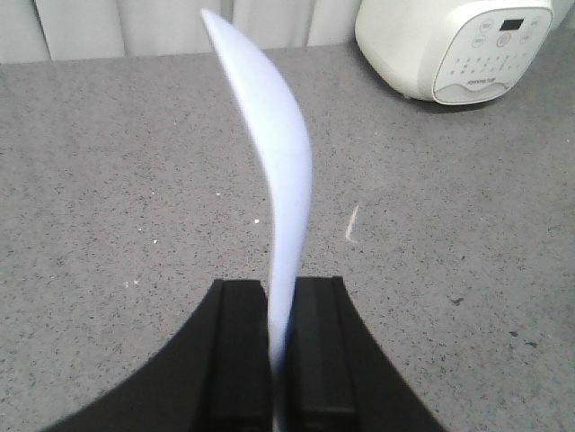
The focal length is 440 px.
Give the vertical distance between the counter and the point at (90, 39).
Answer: 2.7 cm.
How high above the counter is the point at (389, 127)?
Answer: 0.0 cm.
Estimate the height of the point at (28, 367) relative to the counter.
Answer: 0.0 cm.
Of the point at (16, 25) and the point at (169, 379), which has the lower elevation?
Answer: The point at (16, 25).
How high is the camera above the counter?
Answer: 36.6 cm.
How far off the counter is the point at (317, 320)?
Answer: 27.7 cm.
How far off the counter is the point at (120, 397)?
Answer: 28.9 cm.
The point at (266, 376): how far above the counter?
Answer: 28.2 cm.
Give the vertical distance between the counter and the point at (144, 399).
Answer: 29.1 cm.
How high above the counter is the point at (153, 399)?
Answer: 29.1 cm.
